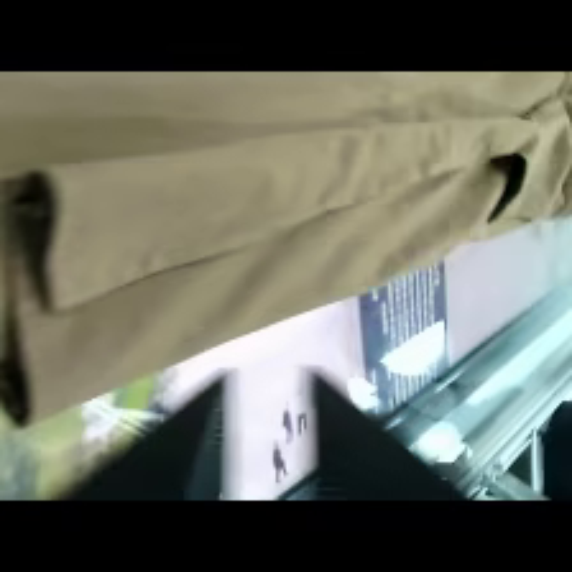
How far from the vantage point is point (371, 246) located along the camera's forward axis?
46.4 centimetres

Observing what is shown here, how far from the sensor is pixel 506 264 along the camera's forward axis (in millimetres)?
668

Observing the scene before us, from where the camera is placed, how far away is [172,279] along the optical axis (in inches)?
13.44

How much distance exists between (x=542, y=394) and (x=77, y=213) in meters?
0.68

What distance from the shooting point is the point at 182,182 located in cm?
30.7

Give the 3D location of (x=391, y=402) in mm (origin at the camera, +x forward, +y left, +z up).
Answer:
(558, -114, -97)

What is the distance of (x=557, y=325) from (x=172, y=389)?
599 mm

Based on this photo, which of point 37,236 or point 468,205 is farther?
point 468,205

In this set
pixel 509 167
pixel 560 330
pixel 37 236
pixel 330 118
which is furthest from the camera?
pixel 560 330

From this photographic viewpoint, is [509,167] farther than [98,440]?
Yes

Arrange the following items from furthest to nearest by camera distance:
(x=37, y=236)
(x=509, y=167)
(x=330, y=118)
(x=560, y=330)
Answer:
(x=560, y=330) → (x=509, y=167) → (x=330, y=118) → (x=37, y=236)

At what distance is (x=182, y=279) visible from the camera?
34.6 cm

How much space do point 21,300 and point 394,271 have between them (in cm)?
29.7

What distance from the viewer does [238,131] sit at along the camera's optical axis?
361mm

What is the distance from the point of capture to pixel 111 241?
291mm

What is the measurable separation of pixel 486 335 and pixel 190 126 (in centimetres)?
46.1

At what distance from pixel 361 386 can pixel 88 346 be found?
0.26 m

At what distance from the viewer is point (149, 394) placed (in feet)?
1.18

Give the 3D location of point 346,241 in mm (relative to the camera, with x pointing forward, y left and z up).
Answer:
(442, -57, 39)

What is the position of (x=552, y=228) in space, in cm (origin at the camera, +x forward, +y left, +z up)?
(74.4, -34.7, 8.2)

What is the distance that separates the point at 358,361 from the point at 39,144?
30.4 centimetres

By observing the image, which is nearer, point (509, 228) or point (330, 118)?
point (330, 118)

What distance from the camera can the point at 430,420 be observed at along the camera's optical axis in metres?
0.60
